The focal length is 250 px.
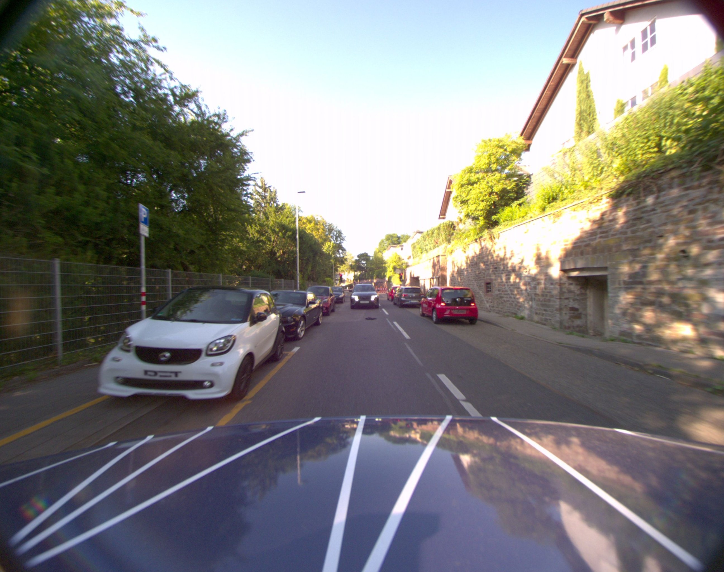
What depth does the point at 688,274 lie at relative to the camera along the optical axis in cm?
498

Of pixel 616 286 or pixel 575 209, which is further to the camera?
pixel 575 209

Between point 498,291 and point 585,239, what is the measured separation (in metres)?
4.94

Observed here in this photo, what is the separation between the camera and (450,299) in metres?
9.46

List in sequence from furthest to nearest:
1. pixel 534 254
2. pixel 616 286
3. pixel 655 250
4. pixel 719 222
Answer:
1. pixel 534 254
2. pixel 616 286
3. pixel 655 250
4. pixel 719 222

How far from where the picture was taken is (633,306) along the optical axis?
5.97 meters

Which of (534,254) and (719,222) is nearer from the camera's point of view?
(719,222)

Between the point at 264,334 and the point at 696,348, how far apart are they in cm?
807

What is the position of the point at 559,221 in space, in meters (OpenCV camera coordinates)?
(6.24, -2.14, 8.09)

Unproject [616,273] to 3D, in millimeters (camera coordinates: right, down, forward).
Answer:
(6334, -394, 6373)

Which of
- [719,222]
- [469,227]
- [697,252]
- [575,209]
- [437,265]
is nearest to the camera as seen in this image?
[719,222]

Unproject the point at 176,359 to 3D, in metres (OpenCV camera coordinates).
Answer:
(-2.25, 0.84, 3.06)

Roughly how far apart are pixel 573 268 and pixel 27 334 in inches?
489

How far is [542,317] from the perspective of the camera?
29.5 ft

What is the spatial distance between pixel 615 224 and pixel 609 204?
559 mm

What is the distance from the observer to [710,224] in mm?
4646

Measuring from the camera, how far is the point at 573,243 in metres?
7.57

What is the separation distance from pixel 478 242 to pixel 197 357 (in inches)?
530

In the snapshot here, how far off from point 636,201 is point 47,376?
1217cm

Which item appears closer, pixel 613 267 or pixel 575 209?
pixel 613 267

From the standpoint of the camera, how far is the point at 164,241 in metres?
7.37

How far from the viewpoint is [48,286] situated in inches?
169

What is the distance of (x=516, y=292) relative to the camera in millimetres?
10592
